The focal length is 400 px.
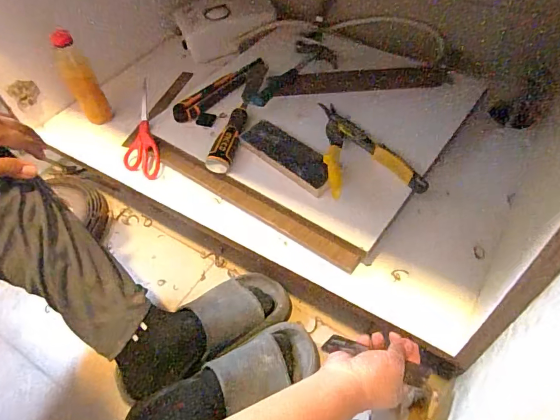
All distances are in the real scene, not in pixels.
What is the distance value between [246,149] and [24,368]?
0.532m

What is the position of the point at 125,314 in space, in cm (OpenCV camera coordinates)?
(-21.0, 14.2, 55.0)

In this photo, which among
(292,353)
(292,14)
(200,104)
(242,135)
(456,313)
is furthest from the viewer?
(292,14)

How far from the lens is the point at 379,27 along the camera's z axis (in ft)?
2.753

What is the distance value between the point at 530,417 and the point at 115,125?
821mm

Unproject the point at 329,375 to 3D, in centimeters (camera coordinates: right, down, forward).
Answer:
(5.4, 17.9, 43.1)

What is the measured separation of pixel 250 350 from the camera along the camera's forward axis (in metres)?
0.573

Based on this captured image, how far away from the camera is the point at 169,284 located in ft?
2.437

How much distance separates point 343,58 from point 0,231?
0.663m

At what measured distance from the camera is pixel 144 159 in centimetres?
72.2

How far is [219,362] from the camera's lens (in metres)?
0.558

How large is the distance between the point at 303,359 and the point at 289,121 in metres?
0.393

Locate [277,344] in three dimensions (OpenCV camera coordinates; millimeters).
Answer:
(-3, 197, 585)

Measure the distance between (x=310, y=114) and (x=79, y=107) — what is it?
55.8cm

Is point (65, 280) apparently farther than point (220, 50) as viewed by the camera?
No

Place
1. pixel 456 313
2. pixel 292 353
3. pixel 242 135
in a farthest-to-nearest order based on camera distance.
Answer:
pixel 242 135, pixel 292 353, pixel 456 313

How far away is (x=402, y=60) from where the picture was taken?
2.537ft

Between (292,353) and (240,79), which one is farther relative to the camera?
(240,79)

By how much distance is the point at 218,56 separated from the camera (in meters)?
0.937

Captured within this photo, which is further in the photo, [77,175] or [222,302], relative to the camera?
[77,175]

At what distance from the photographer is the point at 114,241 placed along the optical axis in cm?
82.0

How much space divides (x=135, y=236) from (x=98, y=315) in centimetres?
28.8

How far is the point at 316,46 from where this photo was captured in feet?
2.805
